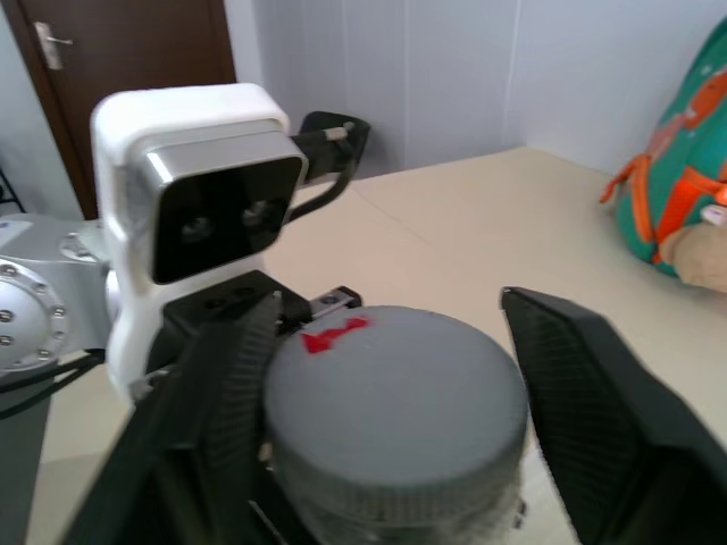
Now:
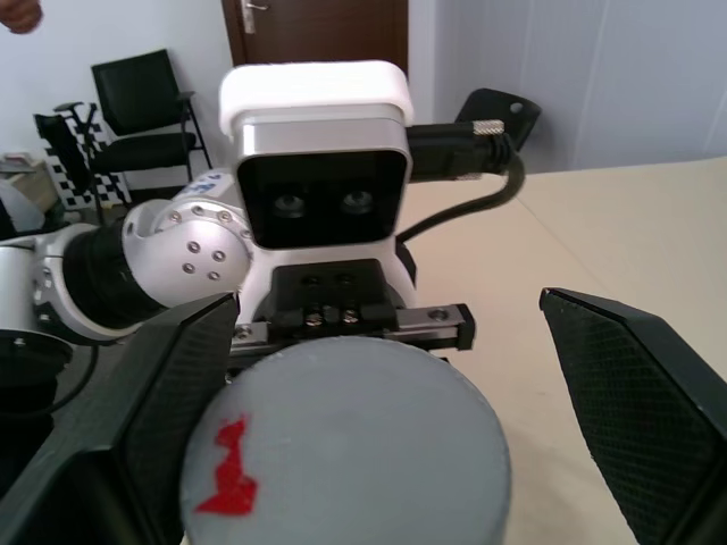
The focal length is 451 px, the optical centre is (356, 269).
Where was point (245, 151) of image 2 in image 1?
moved
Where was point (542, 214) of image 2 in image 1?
[386, 210]
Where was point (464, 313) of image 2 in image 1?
moved
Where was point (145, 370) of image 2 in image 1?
on the gripper
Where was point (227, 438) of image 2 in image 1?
moved
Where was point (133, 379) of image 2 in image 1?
on the gripper
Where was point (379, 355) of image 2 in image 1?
moved
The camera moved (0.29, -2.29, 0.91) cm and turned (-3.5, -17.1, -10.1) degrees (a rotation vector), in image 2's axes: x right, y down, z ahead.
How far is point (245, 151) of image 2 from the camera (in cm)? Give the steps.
Same point in image 1: it moved, so can't triangulate
Depth: about 9.9 cm
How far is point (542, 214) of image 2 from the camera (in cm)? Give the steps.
Same point in image 1: (386, 210)
Lens distortion: small
Corrected for the turn = (386, 210) rotated by (3.5, 17.1, 10.1) degrees = (542, 196)
Disparity in y = 196 - 214 = -18 px
Pixels from centre = 196 - 269 = -73 px
Depth = (focal length * move down - pixels from centre * move ahead) / disparity = (451 * (-2.29) - (-73) * 0.91) / (-18) = (-1032.79 - (-66.43)) / (-18) = -966.36 / (-18) = 53.7 cm
